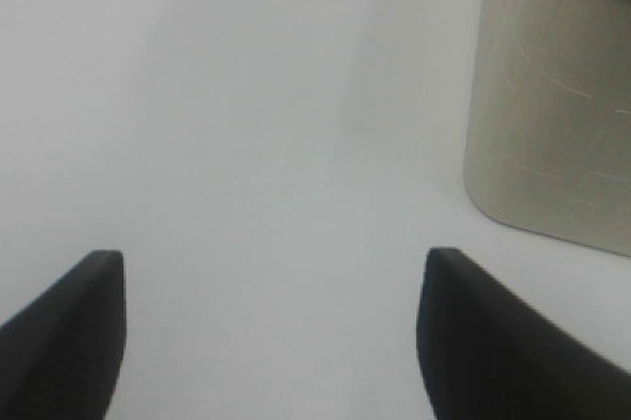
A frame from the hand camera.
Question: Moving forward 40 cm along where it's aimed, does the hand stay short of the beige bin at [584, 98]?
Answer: no

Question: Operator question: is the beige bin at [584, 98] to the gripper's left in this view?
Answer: no

